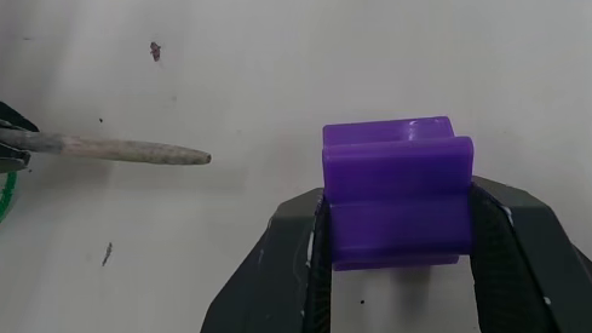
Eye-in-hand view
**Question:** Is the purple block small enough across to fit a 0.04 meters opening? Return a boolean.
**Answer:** true

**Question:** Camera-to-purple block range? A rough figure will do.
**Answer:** 0.09 meters

